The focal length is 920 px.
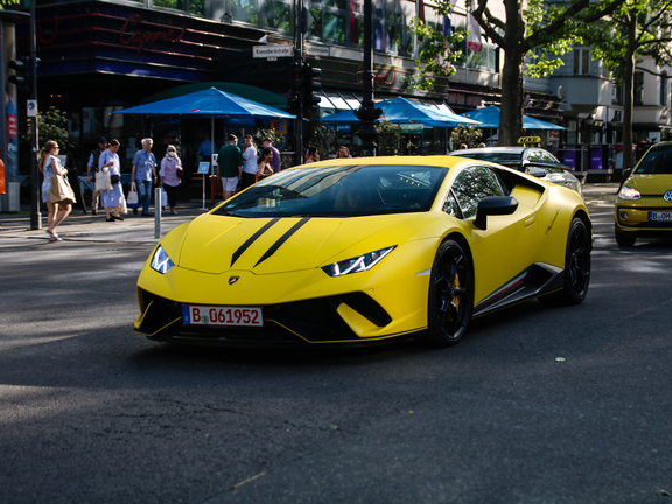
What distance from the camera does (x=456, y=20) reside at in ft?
141

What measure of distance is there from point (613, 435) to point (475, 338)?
2335 millimetres

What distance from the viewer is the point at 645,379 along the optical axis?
16.9 feet

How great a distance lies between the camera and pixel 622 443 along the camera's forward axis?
391 cm

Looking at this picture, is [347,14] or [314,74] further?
[347,14]

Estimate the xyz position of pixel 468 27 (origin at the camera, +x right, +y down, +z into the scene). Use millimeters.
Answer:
(6355, -10777, 43993)

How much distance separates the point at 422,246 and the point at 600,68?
50484 millimetres

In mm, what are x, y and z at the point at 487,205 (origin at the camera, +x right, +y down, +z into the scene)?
(1035, -316, 6282)

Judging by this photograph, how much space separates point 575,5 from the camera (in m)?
27.1

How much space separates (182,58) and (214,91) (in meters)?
4.83

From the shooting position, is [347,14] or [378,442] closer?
[378,442]

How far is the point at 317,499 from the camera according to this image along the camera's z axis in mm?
3235

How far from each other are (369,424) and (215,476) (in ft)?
3.03

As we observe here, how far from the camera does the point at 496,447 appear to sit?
384 cm

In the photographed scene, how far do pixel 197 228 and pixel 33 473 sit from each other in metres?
2.77

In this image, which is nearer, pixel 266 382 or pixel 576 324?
pixel 266 382

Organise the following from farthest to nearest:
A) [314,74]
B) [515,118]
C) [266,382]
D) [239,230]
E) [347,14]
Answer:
[347,14]
[515,118]
[314,74]
[239,230]
[266,382]

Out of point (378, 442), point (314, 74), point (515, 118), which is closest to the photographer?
point (378, 442)

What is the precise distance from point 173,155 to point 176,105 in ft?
3.90

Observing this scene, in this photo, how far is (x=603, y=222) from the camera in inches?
776

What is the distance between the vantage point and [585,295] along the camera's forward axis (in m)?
8.03

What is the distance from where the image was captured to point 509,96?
2802 centimetres

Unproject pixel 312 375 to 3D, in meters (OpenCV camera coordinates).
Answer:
(-0.13, 0.69, 5.16)
